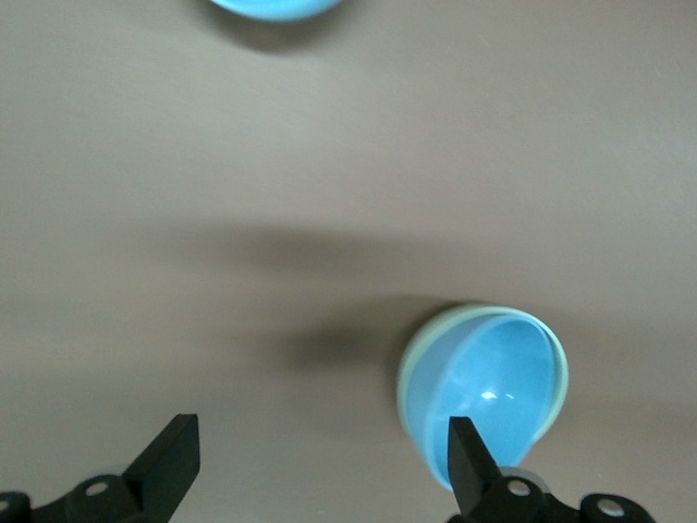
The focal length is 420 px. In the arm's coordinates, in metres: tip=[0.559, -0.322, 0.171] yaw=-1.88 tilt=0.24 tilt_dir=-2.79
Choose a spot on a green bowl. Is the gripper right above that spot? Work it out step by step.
Green bowl: at (411, 373)
Spot straight below the gripper: (304, 284)
Error right in the image ≈ 0.072 m
Error up in the image ≈ -0.056 m
Image right, in the arm's axes = (cos(yaw), sin(yaw)) = (cos(-1.88), sin(-1.88)) = (-0.304, -0.953)
Image up, in the arm's axes = (-sin(yaw), cos(yaw)) = (0.953, -0.304)
Move = error right × image right + error up × image up = 0.072 × (-0.304, -0.953) + (-0.056) × (0.953, -0.304) = (-0.075, -0.052) m
New position = tip + move = (0.559, -0.322) + (-0.075, -0.052) = (0.484, -0.374) m
Distance to move = √((-0.075)² + (-0.052)²) = 0.091 m
Lined up (within 0.02 m)? 0.091 ≥ 0.02, so no
